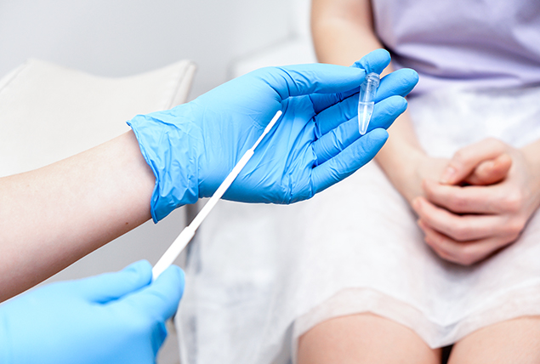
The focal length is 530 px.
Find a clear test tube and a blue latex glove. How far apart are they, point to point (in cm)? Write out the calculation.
Clear test tube: pixel (366, 101), depth ≈ 37.9 cm
Blue latex glove: pixel (287, 149), depth ≈ 39.6 cm
Gap in the image plane ≈ 6.6 cm
Depth gap = 39.6 - 37.9 = 1.7 cm
Distance = √(gap in the image plane² + depth gap²) = √(6.6² + 1.7²) = 6.8 cm
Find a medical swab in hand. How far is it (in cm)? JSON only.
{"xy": [207, 207], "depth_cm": 30.9}
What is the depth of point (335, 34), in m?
0.52
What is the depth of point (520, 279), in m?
0.37
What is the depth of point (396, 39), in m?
0.53
